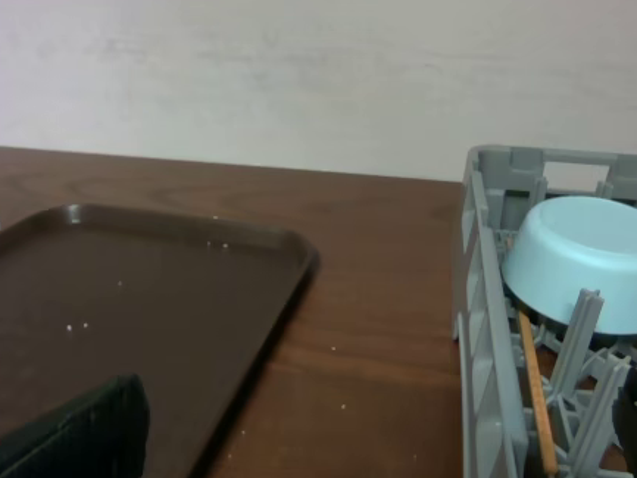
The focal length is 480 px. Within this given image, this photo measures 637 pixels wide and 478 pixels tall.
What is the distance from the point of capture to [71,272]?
17.30 inches

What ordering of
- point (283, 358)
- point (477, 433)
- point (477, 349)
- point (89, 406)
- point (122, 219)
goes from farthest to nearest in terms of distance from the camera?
point (122, 219) > point (283, 358) > point (477, 349) > point (477, 433) > point (89, 406)

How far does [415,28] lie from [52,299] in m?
0.445

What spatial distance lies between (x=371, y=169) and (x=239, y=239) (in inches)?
8.71

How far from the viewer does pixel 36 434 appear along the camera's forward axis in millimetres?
73

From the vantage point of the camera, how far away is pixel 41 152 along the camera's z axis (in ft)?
2.333

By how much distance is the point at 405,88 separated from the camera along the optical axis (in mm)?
559

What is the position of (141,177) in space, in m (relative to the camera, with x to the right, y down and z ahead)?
(-0.218, -0.078, 0.626)

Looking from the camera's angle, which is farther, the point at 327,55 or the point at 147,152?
the point at 147,152

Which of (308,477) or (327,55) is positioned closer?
(308,477)

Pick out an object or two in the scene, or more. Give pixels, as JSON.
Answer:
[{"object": "rack", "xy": [497, 269]}]

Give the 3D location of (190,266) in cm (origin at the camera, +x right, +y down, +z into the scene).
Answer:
(-11.2, 2.5, 44.0)

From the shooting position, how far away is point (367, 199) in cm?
55.8

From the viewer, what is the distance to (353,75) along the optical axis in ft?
1.862

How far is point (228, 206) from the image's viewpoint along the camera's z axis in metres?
0.550

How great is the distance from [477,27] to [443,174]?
0.176 metres

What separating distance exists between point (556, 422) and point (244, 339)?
0.215m

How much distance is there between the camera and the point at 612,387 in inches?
8.10
